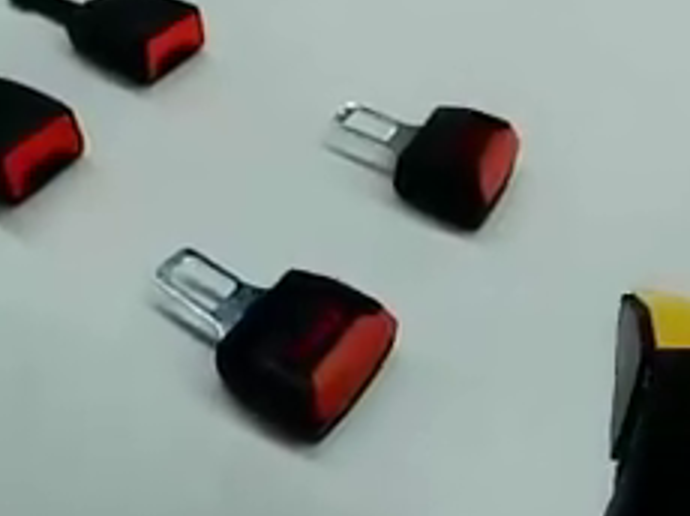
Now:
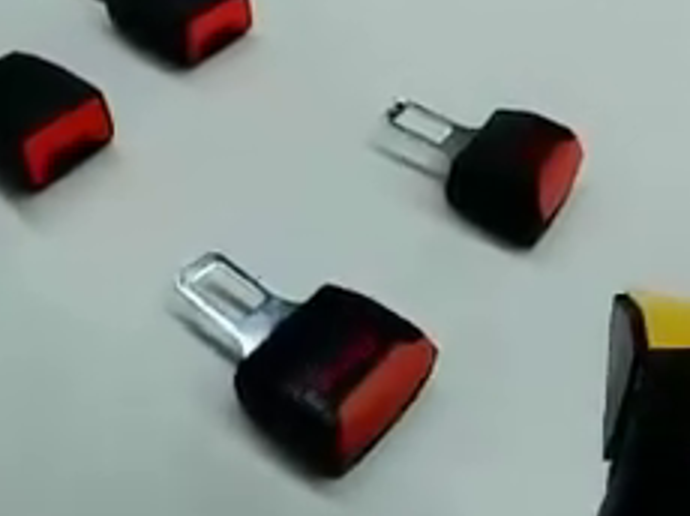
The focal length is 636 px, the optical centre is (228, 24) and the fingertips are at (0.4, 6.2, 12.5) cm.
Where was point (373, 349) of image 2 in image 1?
[339, 324]
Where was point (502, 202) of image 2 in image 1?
[447, 190]
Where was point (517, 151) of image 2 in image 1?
[457, 143]
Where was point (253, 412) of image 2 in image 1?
[234, 388]
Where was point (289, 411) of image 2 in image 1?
[267, 384]
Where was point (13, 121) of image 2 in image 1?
out of view
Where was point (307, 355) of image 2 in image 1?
[278, 333]
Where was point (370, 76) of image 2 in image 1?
[319, 87]
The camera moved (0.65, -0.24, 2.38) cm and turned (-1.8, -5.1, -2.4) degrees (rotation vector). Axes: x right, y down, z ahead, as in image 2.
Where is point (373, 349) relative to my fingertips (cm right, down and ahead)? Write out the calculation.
Same point in image 1: (339, 324)
Lens distortion: too large to triangulate
Depth ≈ 17.0 cm
Right of the camera ≈ 4.4 cm
Down from the camera ≈ 9.8 cm
From the fingertips = (right, down, depth) - fingertips = (4.4, 9.8, 17.0) - (0.4, 6.2, 12.5) = (4.0, 3.6, 4.5) cm
Between the fingers? no
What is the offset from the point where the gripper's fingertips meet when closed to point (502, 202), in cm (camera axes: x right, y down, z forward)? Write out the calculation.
Same point in image 1: (447, 190)
Lens distortion: too large to triangulate
Depth ≈ 23.0 cm
Right of the camera ≈ 11.0 cm
Down from the camera ≈ 7.1 cm
From the fingertips = (right, down, depth) - fingertips = (11.0, 7.1, 23.0) - (0.4, 6.2, 12.5) = (10.6, 0.9, 10.5) cm
Between the fingers? no
